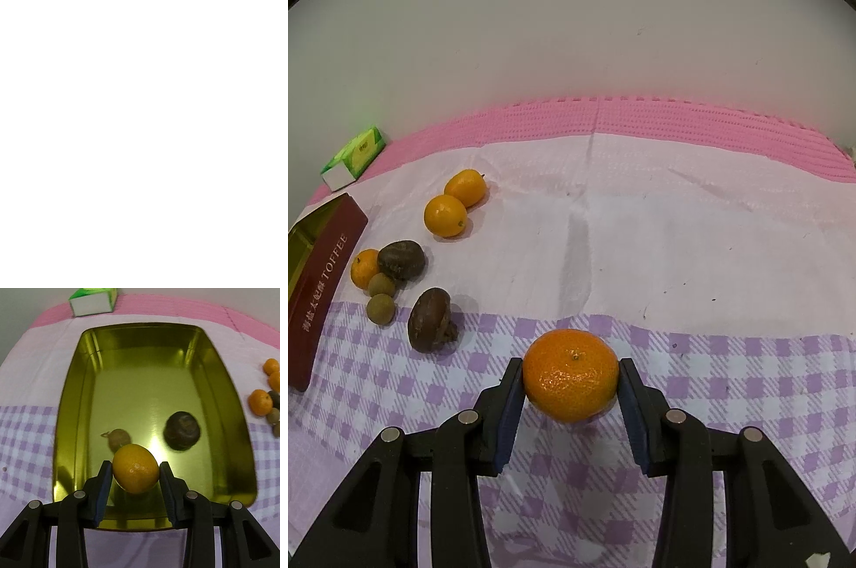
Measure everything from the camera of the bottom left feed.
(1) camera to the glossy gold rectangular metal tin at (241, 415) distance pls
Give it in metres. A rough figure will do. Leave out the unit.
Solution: 0.12
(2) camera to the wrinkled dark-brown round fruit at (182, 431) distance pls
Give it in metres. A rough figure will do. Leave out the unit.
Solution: 0.14
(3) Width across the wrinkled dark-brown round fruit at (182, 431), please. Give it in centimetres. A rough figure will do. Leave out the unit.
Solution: 4
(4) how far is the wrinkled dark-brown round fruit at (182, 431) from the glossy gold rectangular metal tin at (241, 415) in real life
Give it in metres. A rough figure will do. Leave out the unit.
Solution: 0.06
